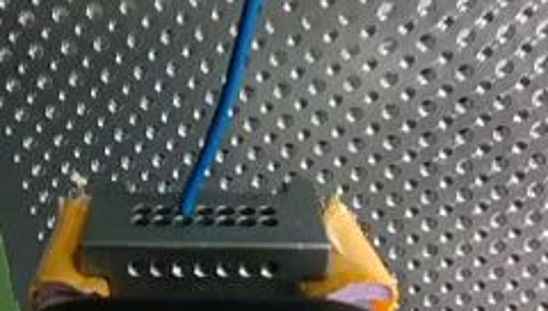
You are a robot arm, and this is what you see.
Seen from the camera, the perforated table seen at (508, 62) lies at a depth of 39.6 cm.
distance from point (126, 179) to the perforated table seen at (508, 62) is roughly 23.4 cm
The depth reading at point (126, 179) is 43.0 cm.
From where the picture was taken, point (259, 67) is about 39.3 cm away.
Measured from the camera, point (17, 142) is 41.8 cm away.
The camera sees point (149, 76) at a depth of 39.6 cm.
